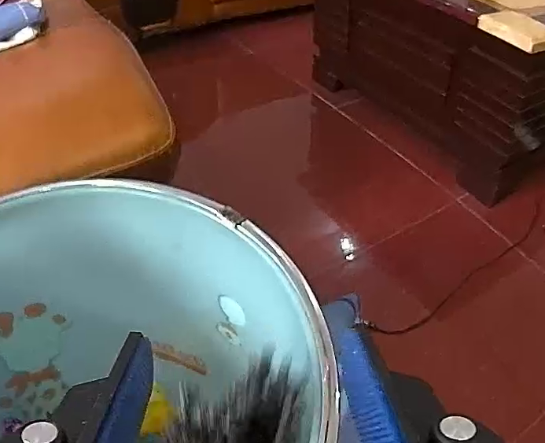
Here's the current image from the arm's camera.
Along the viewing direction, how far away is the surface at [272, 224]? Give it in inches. 42.8 in.
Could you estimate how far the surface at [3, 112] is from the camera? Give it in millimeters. 729 mm.
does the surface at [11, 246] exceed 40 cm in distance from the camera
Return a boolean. False
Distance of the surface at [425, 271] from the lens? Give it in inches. 38.4 in.
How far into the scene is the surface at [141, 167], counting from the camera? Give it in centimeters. 78.7 cm.
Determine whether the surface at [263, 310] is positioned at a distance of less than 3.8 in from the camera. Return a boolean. False
